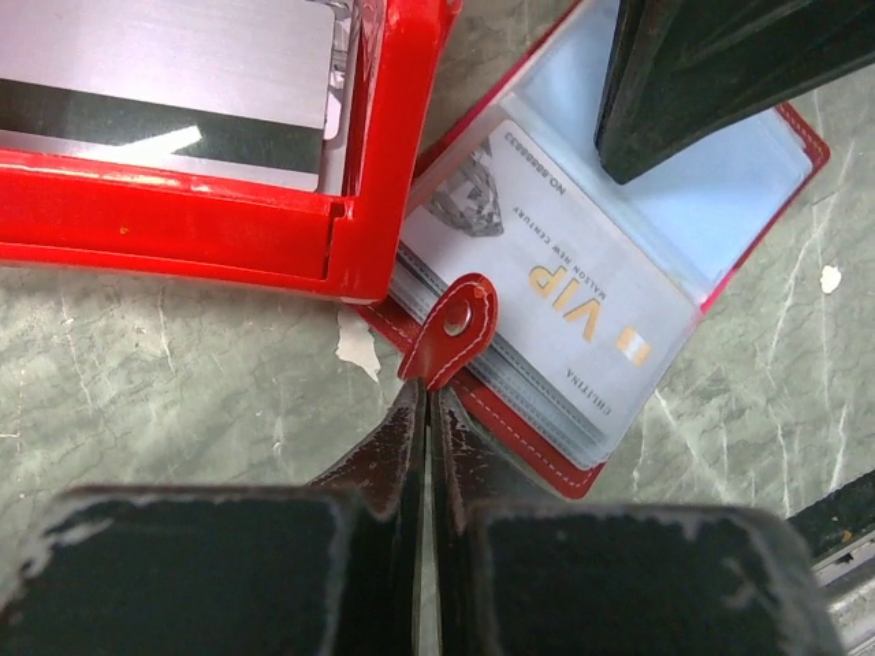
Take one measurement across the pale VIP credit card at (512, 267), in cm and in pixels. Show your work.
True size ≈ 9.0 cm
Edge pixels: (434, 189), (644, 399)
Size in the image = √((644 − 434)² + (399 − 189)²) = 297 px
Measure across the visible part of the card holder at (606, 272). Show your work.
True size ≈ 10.1 cm
Edge pixels: (447, 135), (700, 318)
Size in the image = √((700 − 447)² + (318 − 135)²) = 312 px
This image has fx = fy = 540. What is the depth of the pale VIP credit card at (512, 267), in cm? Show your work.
Depth = focal length × true size ÷ size in the image = 540 × 9.0 ÷ 297 = 16.4 cm
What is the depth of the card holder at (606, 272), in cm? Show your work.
Depth = focal length × true size ÷ size in the image = 540 × 10.1 ÷ 312 = 17.5 cm
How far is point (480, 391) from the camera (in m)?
0.15
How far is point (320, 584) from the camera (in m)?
0.03
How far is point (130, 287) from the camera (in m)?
0.15
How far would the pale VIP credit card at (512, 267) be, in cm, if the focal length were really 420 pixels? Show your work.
Depth = focal length × true size ÷ size in the image = 420 × 9.0 ÷ 297 = 12.7 cm
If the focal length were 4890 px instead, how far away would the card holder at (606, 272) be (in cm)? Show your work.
Depth = focal length × true size ÷ size in the image = 4890 × 10.1 ÷ 312 = 158.3 cm
